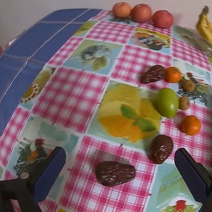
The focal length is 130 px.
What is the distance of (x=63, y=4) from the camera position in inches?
19.38

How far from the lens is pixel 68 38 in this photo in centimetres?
34.9

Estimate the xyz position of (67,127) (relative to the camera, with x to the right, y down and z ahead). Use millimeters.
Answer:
(-66, 36, 214)

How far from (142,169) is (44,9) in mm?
841

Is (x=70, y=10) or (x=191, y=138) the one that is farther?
(x=70, y=10)

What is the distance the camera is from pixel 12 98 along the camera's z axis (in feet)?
0.83

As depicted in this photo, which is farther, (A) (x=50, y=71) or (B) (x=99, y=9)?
(B) (x=99, y=9)

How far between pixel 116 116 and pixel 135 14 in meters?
0.38

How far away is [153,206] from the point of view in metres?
0.14

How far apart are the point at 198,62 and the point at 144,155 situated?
11.51 inches

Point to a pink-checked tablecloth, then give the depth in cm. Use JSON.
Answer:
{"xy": [78, 95], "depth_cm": 24.5}

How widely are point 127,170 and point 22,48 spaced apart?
1.537ft

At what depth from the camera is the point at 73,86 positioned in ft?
0.84

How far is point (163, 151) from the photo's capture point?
162 millimetres

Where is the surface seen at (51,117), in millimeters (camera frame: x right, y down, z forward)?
(-99, 20, 225)

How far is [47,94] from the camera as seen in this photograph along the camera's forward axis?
0.25m

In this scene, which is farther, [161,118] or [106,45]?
[106,45]

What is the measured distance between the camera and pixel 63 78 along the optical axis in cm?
26.8
